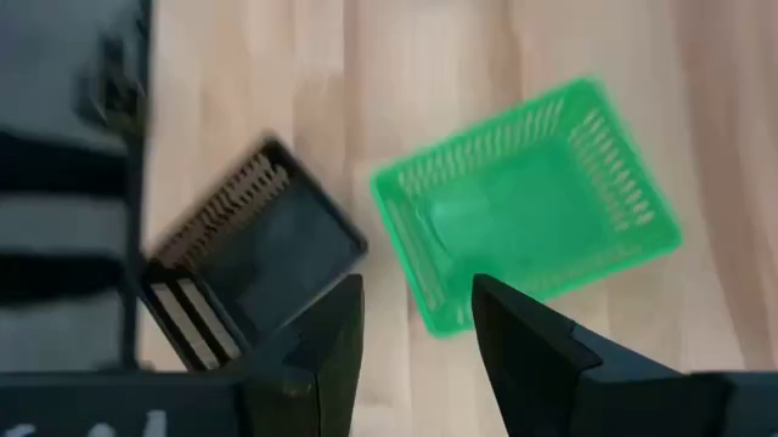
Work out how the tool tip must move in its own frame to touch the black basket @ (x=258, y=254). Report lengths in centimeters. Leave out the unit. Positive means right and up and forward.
-11.8, -8.7, 20.5
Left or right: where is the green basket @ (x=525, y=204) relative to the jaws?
right
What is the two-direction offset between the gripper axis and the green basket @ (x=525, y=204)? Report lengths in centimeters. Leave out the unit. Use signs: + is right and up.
9.2, -3.5
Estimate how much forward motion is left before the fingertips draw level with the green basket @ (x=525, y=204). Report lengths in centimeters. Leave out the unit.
18.1
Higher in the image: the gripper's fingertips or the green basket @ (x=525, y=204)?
The green basket @ (x=525, y=204)
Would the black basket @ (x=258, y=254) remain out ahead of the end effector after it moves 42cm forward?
No
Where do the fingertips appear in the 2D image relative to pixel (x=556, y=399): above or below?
Above
